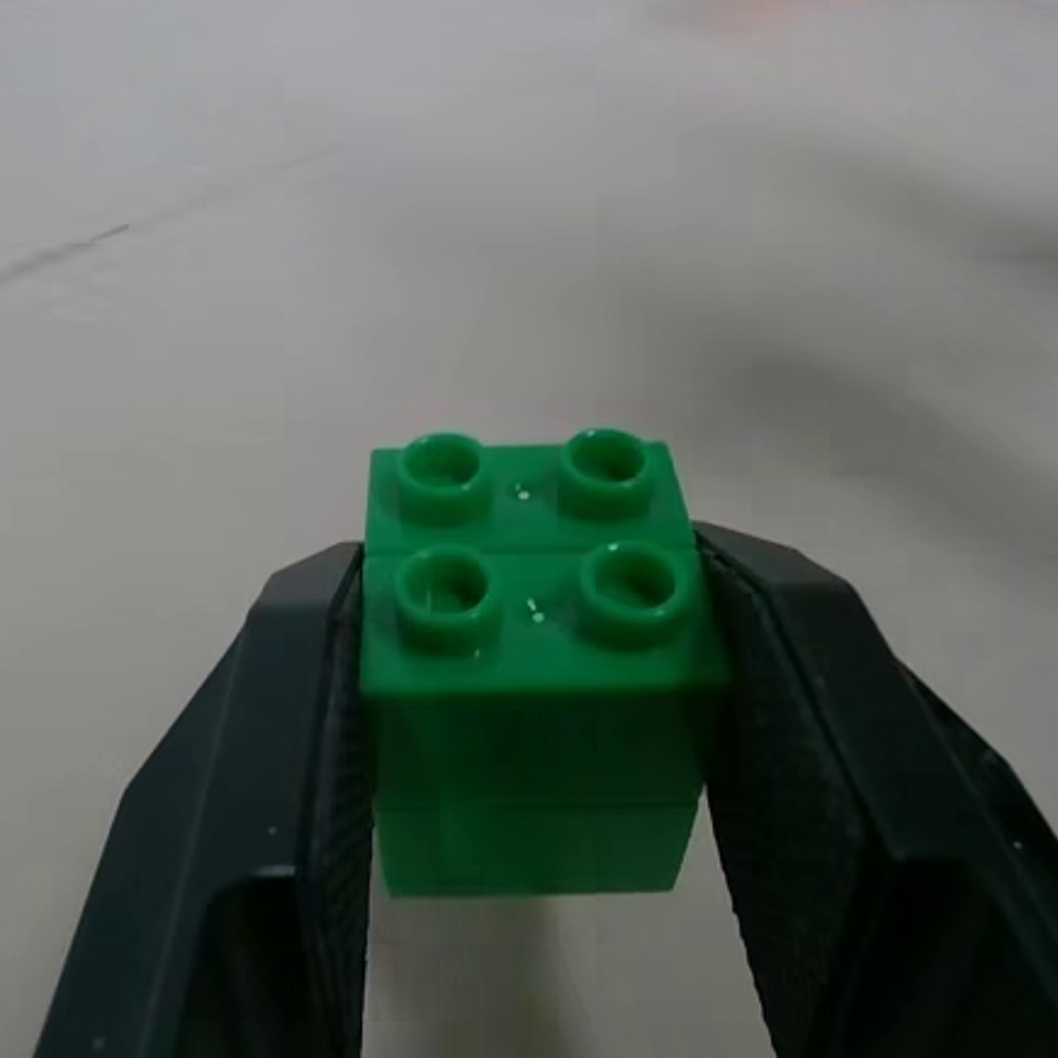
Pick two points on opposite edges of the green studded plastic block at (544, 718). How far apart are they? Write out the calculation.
Physical size ≈ 4.7 cm
Endpoints: (540, 447), (548, 894)
Apparent size = √((548 - 540)² + (894 - 447)²) = 447 px
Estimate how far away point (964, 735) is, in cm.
6.4
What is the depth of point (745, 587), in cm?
7.7
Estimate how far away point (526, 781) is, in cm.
8.5
